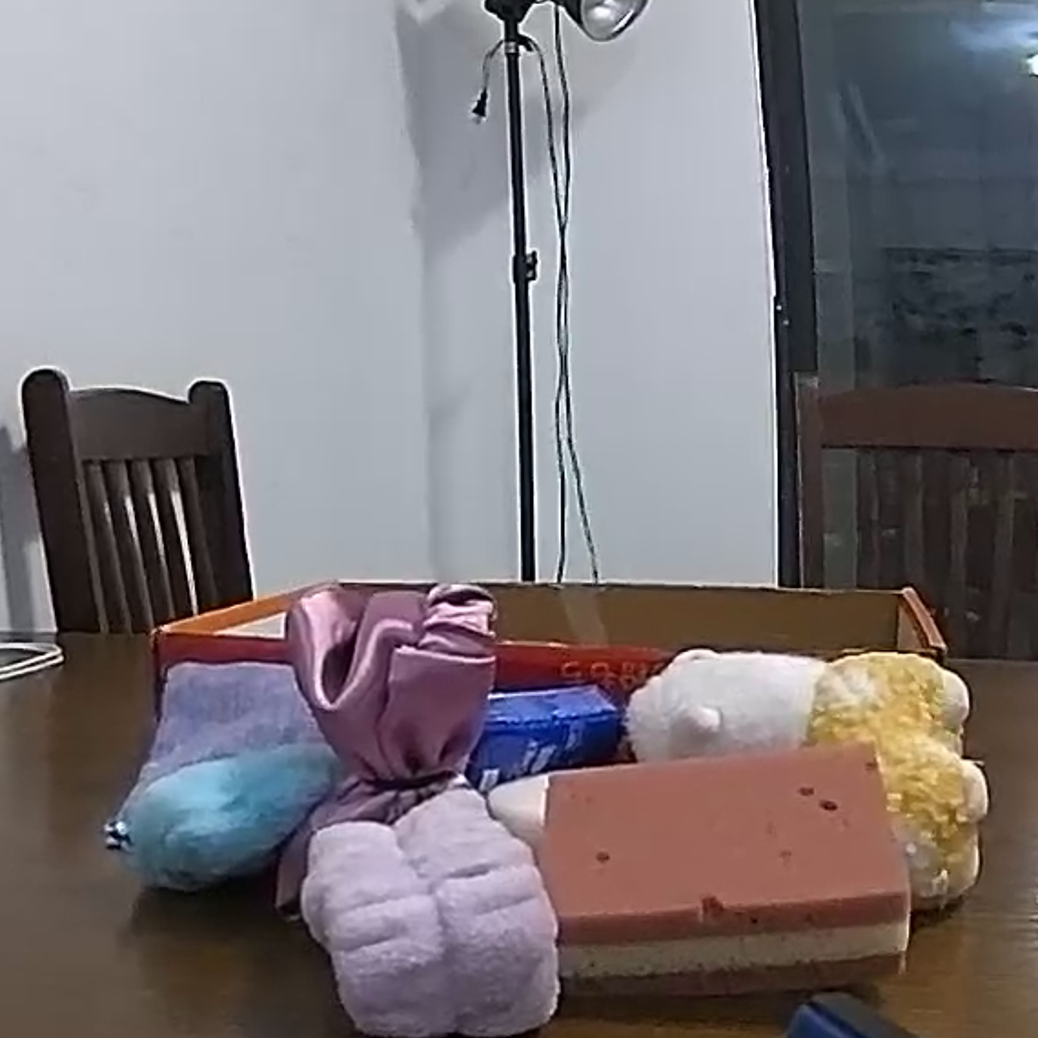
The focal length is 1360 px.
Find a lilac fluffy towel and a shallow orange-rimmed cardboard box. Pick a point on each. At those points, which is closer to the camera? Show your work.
Lilac fluffy towel: at (430, 913), depth ~ 32.6 cm
Shallow orange-rimmed cardboard box: at (754, 616), depth ~ 71.3 cm
Comparison: 32.6 < 71.3
Closer: lilac fluffy towel
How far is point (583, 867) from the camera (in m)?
0.362
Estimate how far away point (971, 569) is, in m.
1.511
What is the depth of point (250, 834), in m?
0.424
